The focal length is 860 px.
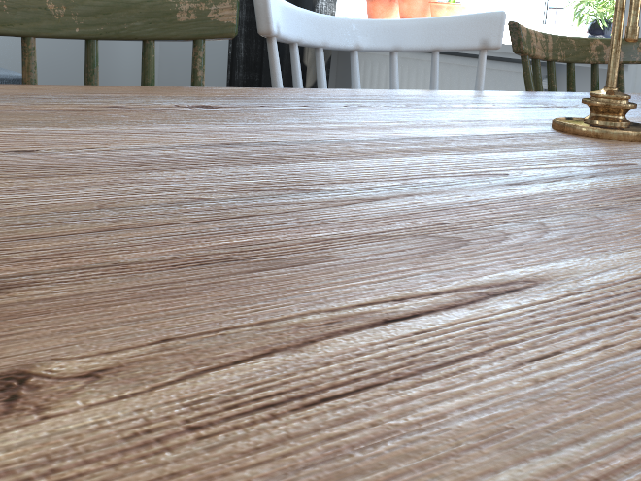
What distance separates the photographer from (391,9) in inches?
142

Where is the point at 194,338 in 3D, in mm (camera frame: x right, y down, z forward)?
(-37, 29, 262)

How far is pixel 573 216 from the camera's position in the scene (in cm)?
46

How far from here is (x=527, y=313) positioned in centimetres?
30

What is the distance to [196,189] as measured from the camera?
0.47 metres

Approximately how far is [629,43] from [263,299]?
1460 millimetres

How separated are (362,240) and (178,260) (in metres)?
0.09

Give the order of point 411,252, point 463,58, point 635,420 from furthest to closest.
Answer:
point 463,58 > point 411,252 > point 635,420

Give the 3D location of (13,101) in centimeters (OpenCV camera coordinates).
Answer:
(-26, -12, 75)

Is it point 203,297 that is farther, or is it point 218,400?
point 203,297

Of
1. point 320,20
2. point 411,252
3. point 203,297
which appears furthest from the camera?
point 320,20

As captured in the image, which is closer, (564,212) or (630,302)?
(630,302)

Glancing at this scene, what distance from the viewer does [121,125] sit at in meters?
0.67

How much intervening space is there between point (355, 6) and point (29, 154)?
3382 mm

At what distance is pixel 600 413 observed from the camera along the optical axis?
0.22 meters

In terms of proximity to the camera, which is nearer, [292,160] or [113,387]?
[113,387]

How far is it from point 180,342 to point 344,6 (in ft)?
11.9

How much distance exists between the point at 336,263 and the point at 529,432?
147mm

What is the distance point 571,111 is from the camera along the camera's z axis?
1080 millimetres

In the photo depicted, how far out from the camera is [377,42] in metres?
1.26

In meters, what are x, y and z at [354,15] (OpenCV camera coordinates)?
(0.15, -1.01, 3.76)

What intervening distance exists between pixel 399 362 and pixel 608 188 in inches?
14.1

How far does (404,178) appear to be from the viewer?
1.78ft
